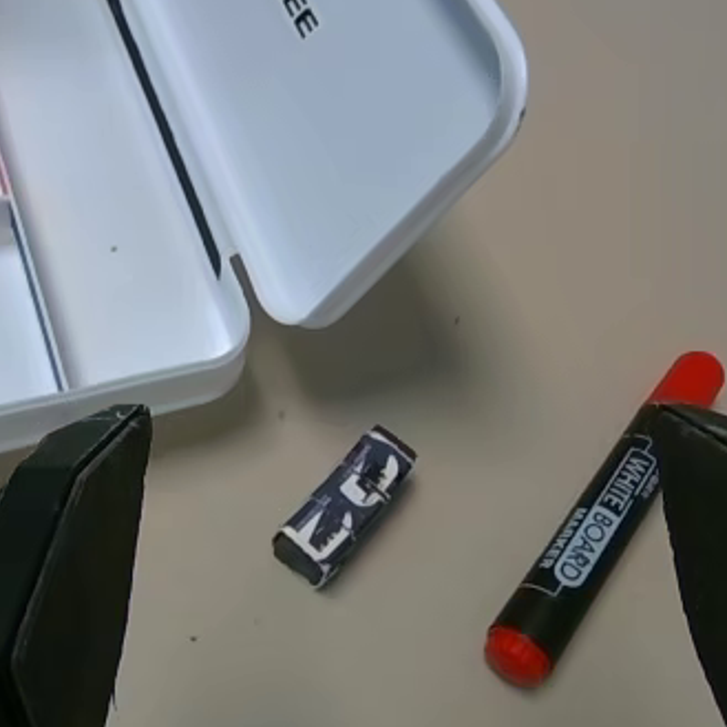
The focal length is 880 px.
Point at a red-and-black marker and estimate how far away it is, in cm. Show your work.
Pixel: (553, 597)
Edges: (580, 500), (633, 532)
Size in pixels = √((633 - 580)² + (532 - 500)²) = 62 px
Physical size ≈ 1.6 cm
Distance from the camera = focal length × physical size / size in pixels = 880 × 1.6 / 62 = 22.7 cm
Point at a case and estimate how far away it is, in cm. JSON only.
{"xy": [259, 67], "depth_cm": 24.5}
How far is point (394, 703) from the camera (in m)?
0.209
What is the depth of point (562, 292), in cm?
28.2
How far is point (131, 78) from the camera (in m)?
0.276
